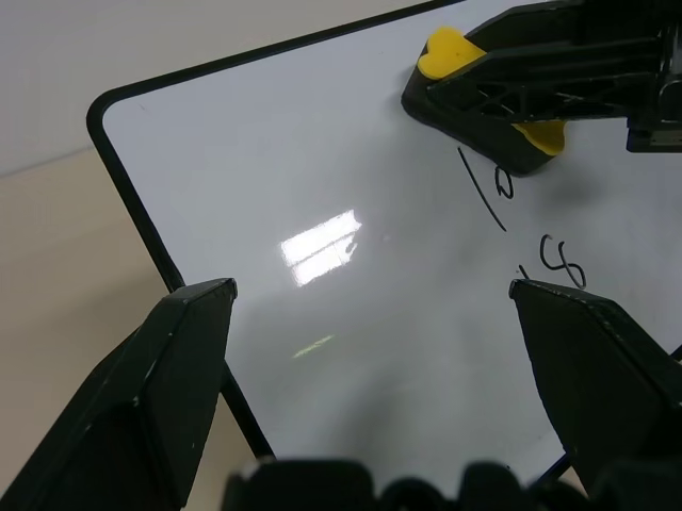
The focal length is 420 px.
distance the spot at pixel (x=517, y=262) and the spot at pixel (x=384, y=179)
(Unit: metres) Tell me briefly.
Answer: I get 0.066 m.
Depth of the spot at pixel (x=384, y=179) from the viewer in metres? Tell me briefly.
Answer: It's roughly 0.164 m from the lens.
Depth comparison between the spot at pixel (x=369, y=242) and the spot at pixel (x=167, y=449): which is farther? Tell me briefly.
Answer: The more distant is the spot at pixel (x=369, y=242).
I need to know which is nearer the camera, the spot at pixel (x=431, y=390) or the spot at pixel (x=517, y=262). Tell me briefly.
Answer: The nearer one is the spot at pixel (x=431, y=390).
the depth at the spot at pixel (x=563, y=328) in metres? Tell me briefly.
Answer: Depth: 0.083 m.
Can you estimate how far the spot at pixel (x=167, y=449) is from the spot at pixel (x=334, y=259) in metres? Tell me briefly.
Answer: ~0.091 m
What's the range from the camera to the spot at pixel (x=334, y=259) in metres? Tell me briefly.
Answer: 0.147 m or so.
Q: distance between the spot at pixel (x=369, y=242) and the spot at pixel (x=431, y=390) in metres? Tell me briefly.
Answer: 0.056 m or so.
